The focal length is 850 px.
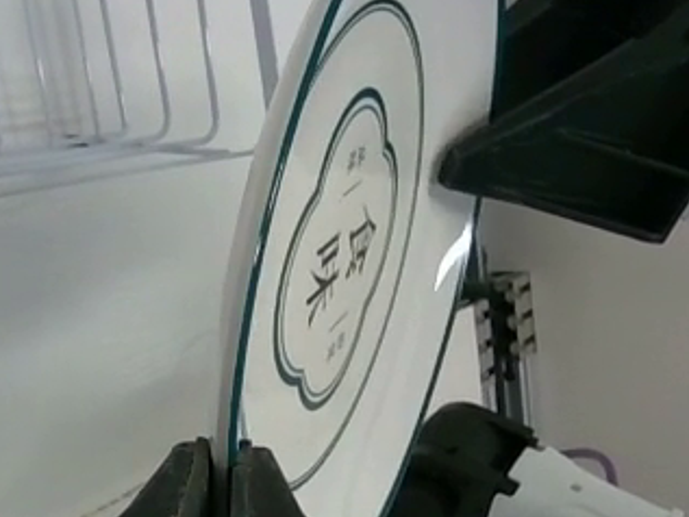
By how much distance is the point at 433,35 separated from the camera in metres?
0.21

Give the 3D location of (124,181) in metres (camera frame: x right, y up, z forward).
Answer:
(-0.125, 0.043, 0.480)

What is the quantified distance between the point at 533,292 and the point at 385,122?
2.642 feet

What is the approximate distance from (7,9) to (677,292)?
2.319 ft

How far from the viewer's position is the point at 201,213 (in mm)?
532

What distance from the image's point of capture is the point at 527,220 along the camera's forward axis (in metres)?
0.97

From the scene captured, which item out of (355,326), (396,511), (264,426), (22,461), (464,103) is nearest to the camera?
(264,426)

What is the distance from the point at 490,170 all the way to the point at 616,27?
8.8 centimetres

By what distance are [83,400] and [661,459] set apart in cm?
69.3

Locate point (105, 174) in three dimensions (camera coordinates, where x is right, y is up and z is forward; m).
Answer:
(-0.132, 0.046, 0.468)

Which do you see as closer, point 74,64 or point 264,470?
point 264,470

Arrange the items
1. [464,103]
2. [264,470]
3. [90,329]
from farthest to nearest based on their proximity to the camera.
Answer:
[90,329], [464,103], [264,470]

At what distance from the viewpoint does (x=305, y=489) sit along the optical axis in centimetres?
20.3

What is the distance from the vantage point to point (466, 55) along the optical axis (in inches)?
9.27

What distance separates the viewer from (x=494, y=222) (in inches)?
38.82

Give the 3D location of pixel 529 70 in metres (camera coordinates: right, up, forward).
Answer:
(0.062, 0.063, 0.304)

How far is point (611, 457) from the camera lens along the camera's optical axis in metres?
0.96

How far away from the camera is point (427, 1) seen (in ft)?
0.66

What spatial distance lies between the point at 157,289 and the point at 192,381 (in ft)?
0.21

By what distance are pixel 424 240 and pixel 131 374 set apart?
0.28 meters

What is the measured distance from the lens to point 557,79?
1.019 ft

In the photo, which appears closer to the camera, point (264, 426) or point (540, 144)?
point (264, 426)

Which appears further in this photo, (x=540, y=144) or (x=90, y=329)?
(x=90, y=329)
